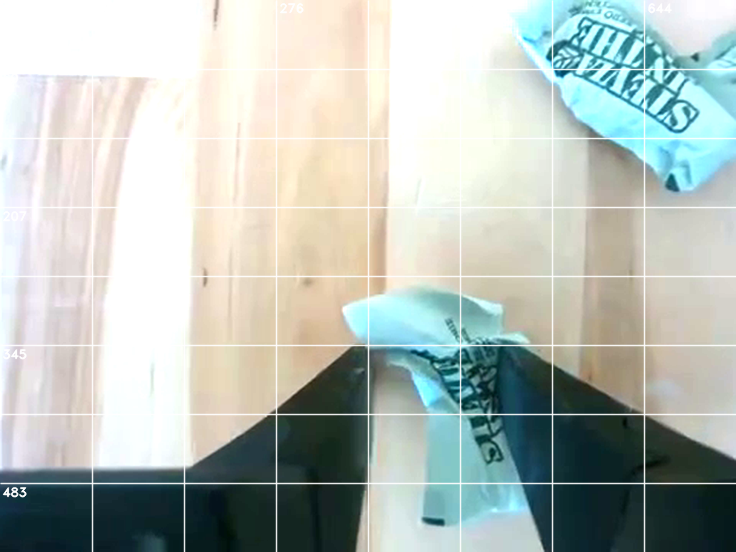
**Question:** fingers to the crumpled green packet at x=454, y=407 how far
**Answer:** 0.009 m.

